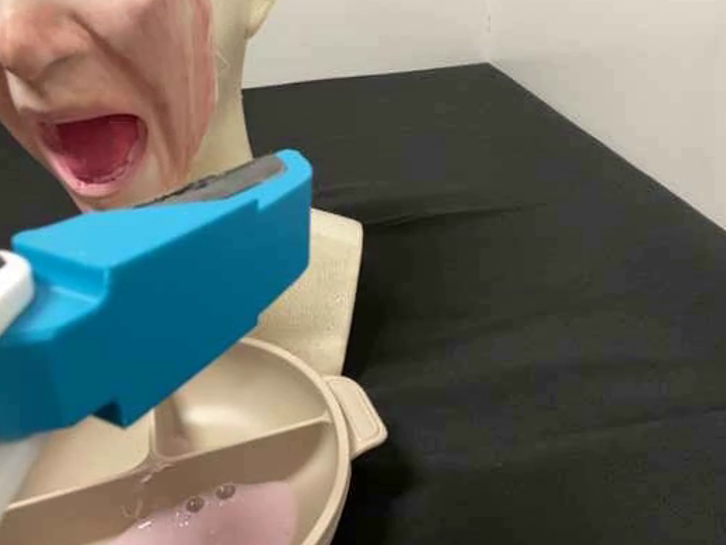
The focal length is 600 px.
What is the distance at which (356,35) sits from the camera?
3.162 feet

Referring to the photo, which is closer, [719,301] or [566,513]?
[566,513]

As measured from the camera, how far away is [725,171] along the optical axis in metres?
0.490

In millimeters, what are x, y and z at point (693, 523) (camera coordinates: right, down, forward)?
(148, 113, 283)

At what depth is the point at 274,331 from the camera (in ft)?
1.172

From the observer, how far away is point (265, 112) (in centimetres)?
86.8

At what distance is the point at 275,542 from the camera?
271 mm

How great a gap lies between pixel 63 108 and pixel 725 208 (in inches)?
18.89

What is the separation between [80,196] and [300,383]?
5.57 inches

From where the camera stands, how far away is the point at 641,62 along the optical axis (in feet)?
1.921

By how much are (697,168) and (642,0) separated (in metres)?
0.177

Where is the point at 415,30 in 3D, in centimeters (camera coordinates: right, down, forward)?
(8.4, -38.9, 96.5)

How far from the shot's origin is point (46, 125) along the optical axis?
24.9 centimetres

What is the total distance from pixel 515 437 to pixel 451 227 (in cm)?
24.1

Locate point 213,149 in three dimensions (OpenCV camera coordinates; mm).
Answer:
(-82, -68, 326)

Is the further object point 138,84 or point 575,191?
point 575,191

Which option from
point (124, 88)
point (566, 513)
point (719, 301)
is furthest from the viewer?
point (719, 301)

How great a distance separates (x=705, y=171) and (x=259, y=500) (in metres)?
0.443

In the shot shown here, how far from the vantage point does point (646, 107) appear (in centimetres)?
58.4

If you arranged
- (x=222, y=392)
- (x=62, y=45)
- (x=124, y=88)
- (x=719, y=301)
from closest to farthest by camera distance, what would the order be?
(x=62, y=45) → (x=124, y=88) → (x=222, y=392) → (x=719, y=301)

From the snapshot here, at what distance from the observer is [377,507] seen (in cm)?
29.9

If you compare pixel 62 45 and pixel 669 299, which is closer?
pixel 62 45

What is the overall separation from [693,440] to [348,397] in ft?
0.586
